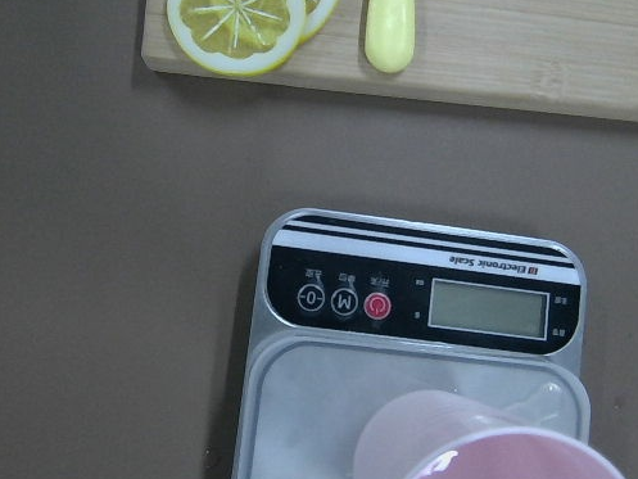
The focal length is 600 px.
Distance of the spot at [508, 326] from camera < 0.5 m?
Yes.
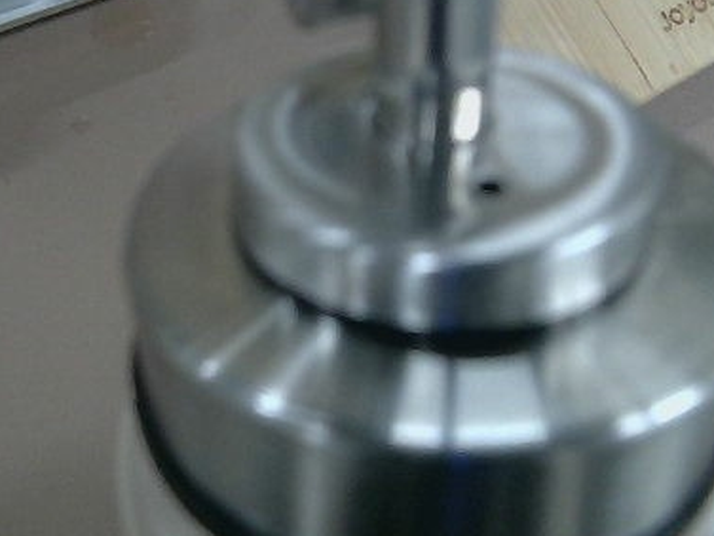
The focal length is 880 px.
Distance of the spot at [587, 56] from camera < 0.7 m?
Yes.
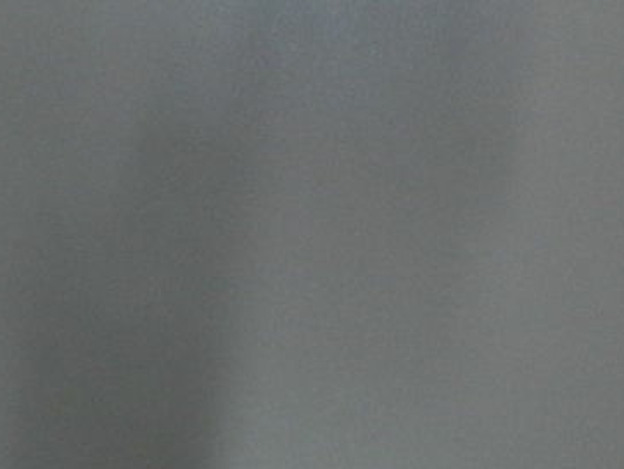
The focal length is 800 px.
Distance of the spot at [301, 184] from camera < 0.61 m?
Yes.
